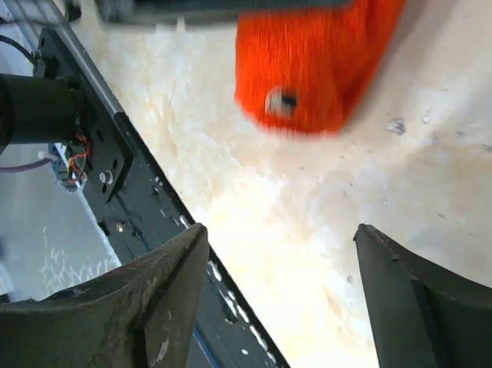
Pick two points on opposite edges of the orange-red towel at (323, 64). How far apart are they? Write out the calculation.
Physical span: about 6.6 cm
Endpoints: (236, 64), (378, 64)
Apparent span = 378 - 236 = 142 px
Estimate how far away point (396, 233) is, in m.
0.173
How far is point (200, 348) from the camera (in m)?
0.281
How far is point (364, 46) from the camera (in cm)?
14.3
